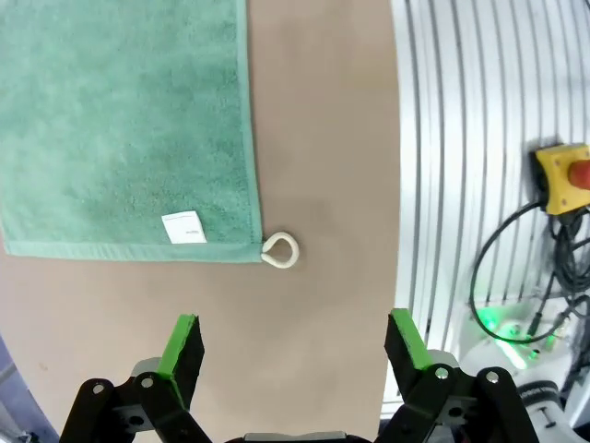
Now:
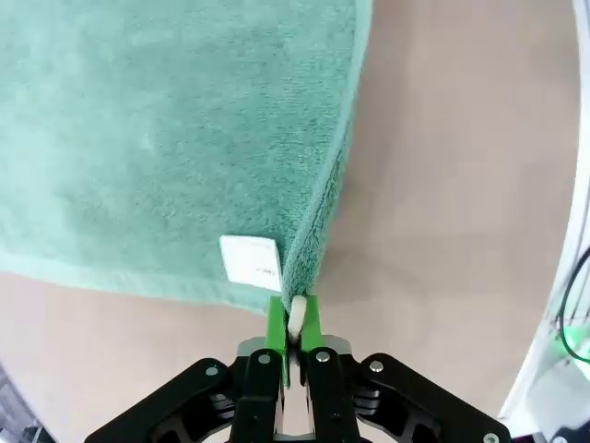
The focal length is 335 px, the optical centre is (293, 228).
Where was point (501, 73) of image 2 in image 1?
[324, 102]
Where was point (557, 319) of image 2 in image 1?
[469, 301]
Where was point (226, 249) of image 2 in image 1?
[166, 223]
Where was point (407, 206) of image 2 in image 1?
[270, 191]
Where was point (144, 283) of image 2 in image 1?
[119, 251]
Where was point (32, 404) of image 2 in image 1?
[29, 378]
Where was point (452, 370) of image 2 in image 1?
[329, 314]
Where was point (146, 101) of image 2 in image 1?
[121, 135]
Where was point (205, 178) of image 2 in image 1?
[154, 180]
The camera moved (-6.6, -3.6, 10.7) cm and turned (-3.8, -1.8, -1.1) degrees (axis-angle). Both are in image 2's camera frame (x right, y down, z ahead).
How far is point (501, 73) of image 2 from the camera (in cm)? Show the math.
Match in image 1: (324, 102)
Lens distortion: too large to triangulate
Depth by eye ≈ 12.6 cm
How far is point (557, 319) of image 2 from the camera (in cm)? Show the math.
Match in image 1: (469, 301)
Lens distortion: too large to triangulate
Depth by eye ≈ 31.3 cm
